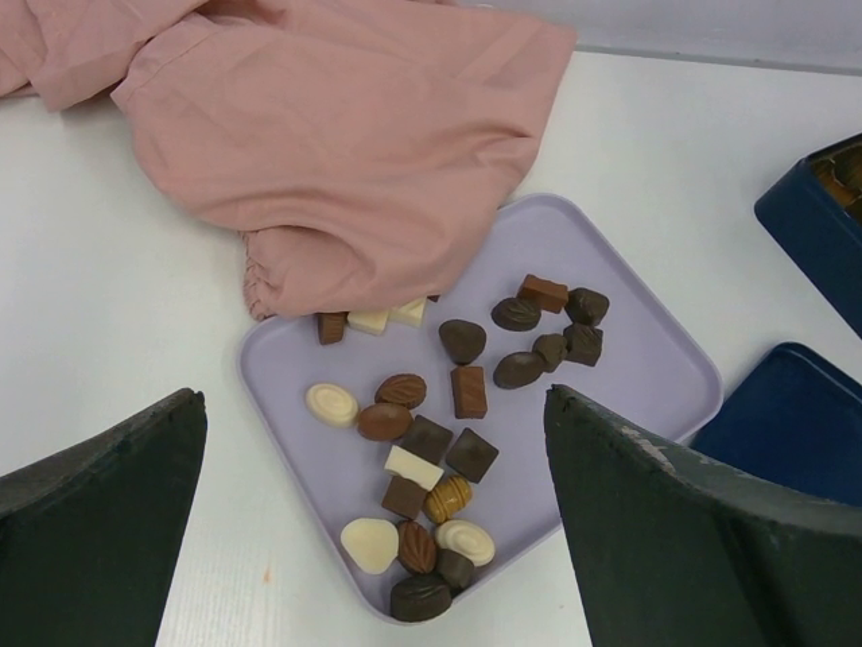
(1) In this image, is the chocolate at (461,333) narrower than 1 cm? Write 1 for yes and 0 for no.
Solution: 0
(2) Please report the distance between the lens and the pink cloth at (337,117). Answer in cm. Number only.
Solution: 45.4
